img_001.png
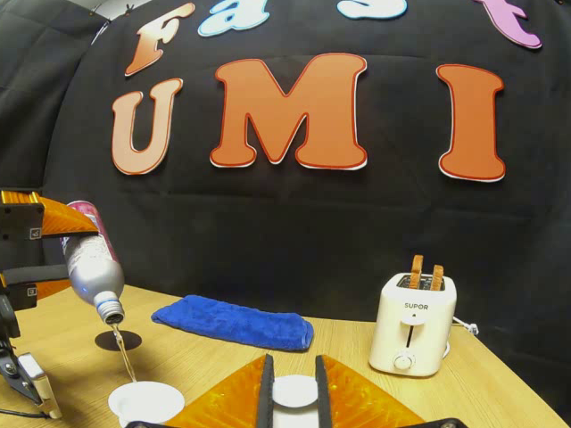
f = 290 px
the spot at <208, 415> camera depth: 7.8 centimetres.
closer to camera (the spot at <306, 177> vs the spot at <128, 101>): The spot at <306, 177>.
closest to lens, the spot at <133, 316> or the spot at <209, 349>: The spot at <209, 349>.
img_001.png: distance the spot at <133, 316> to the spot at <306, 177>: 53.5 centimetres.
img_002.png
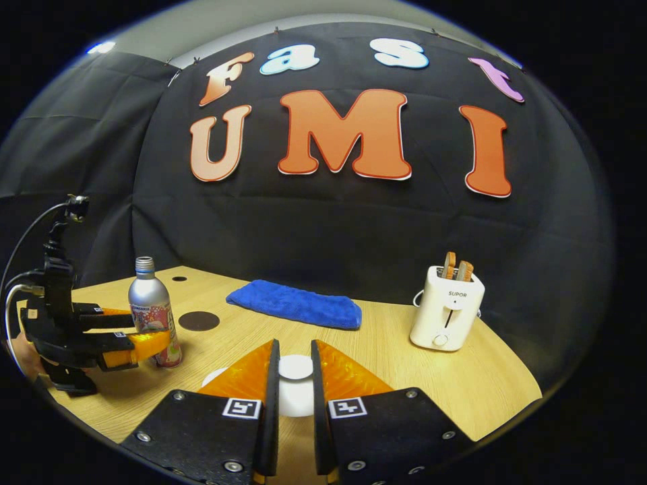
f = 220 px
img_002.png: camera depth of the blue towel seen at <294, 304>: 51.7 centimetres.
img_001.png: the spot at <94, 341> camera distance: 39.8 centimetres.
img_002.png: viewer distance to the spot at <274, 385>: 8.4 centimetres.
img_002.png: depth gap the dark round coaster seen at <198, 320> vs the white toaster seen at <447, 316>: 6.5 centimetres.
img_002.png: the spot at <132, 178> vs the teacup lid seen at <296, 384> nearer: The teacup lid seen at <296, 384>.
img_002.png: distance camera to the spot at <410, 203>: 49.6 centimetres.
